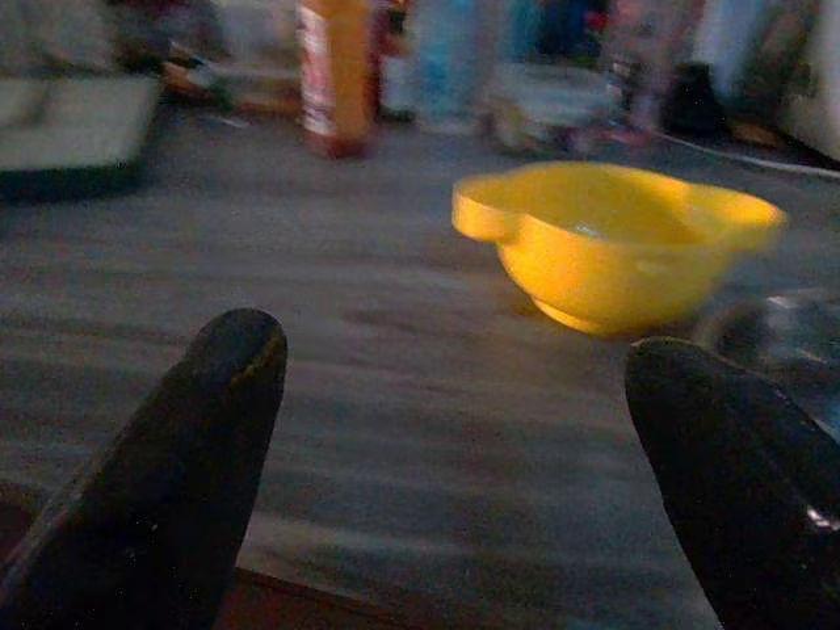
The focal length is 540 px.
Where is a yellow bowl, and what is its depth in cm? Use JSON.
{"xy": [634, 268], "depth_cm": 19.7}
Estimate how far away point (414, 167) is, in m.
0.402
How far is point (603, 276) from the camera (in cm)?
20.2
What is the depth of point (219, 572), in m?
0.070
